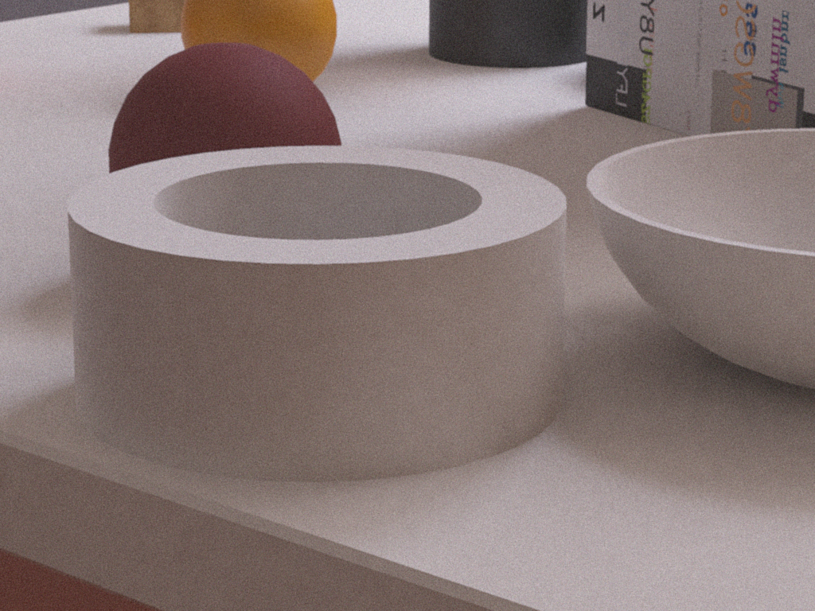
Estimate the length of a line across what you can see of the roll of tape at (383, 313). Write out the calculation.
Physical size ~ 11.1 cm
Endpoints: (72, 313), (563, 313)
Size in pixels = 563 - 72 = 491 px
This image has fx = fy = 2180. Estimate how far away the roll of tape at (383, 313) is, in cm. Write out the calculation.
Depth = focal length * physical size / size in pixels = 2180 * 11.1 / 491 = 49.3 cm
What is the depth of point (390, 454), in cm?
46.4
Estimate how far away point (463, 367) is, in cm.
46.6
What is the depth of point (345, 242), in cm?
46.6
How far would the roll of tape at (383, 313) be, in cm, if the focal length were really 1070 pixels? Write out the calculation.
Depth = focal length * physical size / size in pixels = 1070 * 11.1 / 491 = 24.2 cm
